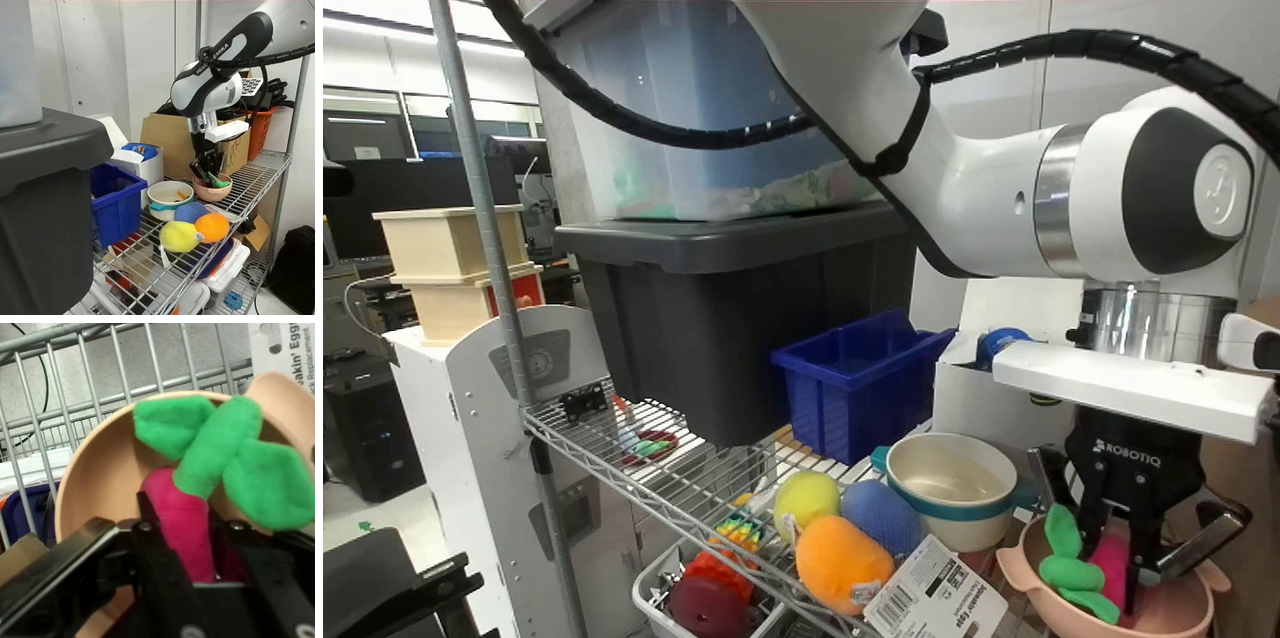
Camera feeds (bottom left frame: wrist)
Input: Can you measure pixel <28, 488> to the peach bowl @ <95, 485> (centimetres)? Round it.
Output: 44 centimetres
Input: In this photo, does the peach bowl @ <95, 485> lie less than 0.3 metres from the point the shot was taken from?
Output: yes
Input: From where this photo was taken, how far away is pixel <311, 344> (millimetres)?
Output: 172 millimetres
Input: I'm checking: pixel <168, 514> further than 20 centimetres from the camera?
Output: no
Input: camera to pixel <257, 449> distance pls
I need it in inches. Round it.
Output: 5 inches
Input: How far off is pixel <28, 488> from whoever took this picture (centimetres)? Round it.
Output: 56 centimetres
